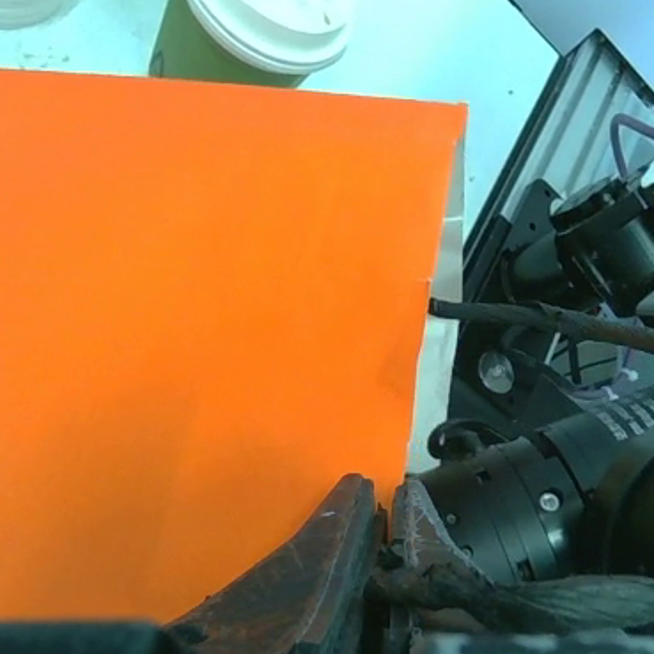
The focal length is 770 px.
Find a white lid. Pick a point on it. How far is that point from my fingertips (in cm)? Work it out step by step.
Where the fingertips would meet: pixel (386, 493), depth ≈ 14.9 cm
White lid: pixel (277, 15), depth ≈ 34.9 cm
Ahead = object depth - fingertip depth = 34.9 - 14.9 = 20.0 cm
Right of the fingertips ≈ -5.7 cm
Down from the fingertips ≈ -19.6 cm
Distance = sqrt(ahead^2 + right^2 + down^2) = sqrt(20.0^2 + (-5.7)^2 + (-19.6)^2) = 28.6 cm
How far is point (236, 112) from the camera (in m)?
0.21
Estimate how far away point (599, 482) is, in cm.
19.5
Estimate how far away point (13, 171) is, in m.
0.21
